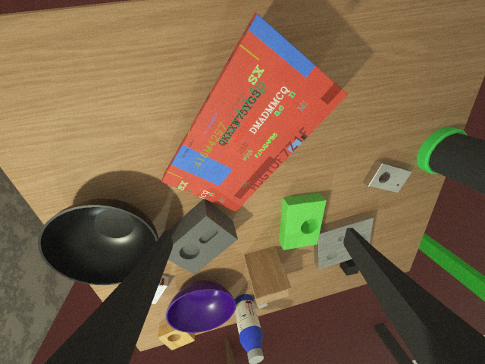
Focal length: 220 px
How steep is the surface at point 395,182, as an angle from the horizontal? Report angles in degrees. 0
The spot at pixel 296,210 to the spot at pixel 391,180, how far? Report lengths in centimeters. 20.1
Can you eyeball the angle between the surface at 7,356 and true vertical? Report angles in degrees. 0
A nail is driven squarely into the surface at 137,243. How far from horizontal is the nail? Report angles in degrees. 48
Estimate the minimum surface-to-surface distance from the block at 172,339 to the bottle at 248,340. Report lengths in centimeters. 11.8
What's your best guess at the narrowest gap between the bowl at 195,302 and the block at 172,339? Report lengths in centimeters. 3.1
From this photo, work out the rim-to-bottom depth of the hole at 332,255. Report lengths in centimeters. 0.5
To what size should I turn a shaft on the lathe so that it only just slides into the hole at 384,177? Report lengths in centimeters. 2.4
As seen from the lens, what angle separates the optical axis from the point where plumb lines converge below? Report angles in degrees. 31
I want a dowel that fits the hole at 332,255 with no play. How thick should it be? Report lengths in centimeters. 2.6
